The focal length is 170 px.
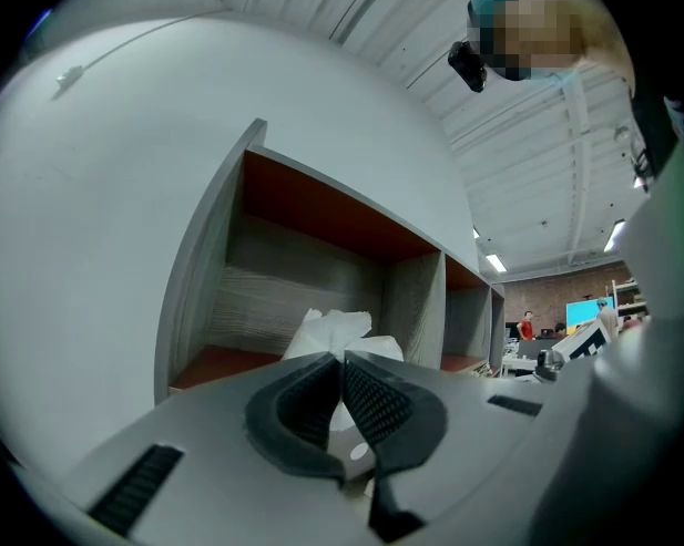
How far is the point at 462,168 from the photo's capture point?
4.740ft

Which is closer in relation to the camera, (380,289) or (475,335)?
(380,289)

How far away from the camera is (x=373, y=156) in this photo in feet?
1.302

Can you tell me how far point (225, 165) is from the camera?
0.106 metres

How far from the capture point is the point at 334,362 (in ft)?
0.305

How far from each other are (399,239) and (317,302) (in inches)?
6.40

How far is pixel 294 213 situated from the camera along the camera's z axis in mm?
214

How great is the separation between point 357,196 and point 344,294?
0.175 m

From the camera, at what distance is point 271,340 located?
22.2 cm

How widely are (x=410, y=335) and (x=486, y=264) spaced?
4.890m

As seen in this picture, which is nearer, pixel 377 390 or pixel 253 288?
pixel 377 390

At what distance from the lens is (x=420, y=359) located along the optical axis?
0.768 feet

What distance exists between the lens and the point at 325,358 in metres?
0.090

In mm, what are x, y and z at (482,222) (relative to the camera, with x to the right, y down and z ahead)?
(2275, -818, 2189)

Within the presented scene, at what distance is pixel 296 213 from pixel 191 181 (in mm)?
180

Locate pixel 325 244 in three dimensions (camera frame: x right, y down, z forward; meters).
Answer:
(-0.029, -0.051, 0.290)

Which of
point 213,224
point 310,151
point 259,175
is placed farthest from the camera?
point 310,151

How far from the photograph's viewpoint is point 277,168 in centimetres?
13.8

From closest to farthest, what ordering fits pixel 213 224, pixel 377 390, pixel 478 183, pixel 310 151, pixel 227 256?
pixel 377 390, pixel 213 224, pixel 227 256, pixel 310 151, pixel 478 183

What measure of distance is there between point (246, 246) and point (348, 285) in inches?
7.19

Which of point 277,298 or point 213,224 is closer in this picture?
point 213,224

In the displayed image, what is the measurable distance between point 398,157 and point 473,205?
7.511 ft

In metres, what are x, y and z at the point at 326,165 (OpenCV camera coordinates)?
(-0.031, -0.225, 0.312)
